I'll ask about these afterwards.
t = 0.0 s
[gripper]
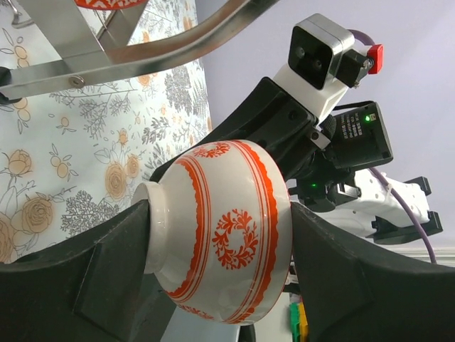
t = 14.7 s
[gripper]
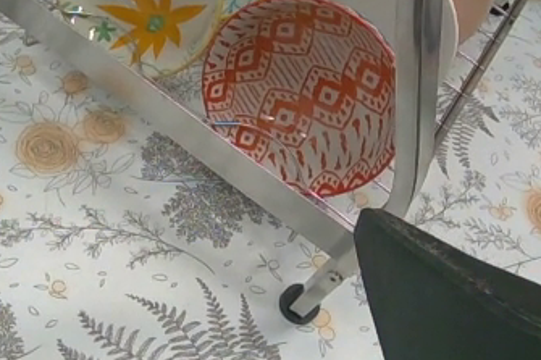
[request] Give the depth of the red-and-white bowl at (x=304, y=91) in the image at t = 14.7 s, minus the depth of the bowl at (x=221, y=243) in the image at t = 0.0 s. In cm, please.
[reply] 25.8
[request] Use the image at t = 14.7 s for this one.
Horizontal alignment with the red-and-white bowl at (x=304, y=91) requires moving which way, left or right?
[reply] right
